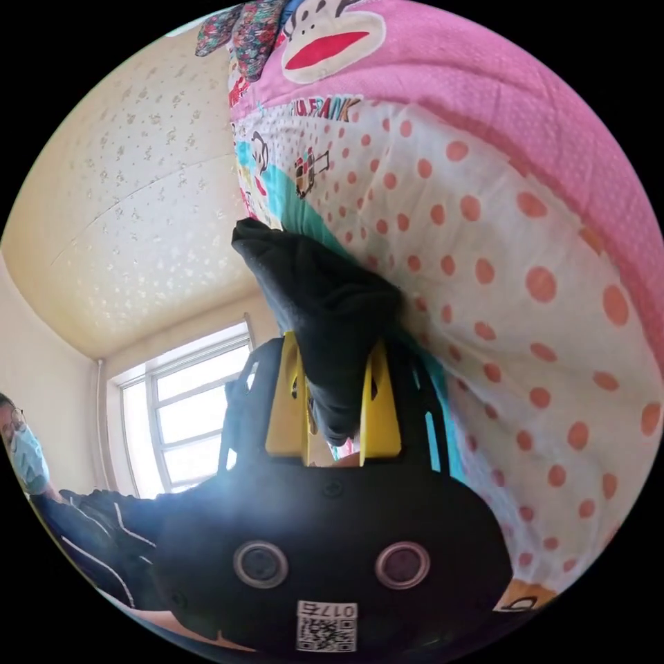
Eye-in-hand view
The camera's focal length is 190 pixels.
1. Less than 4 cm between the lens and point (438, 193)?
No
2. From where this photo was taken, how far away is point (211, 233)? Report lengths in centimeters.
Estimated at 133.0 cm.
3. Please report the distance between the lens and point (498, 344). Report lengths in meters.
Maybe 0.066 m.
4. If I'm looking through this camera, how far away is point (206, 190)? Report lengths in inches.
Close to 40.1 in.
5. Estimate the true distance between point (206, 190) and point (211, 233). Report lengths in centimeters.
The distance is about 38.9 cm.
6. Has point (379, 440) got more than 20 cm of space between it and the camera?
No
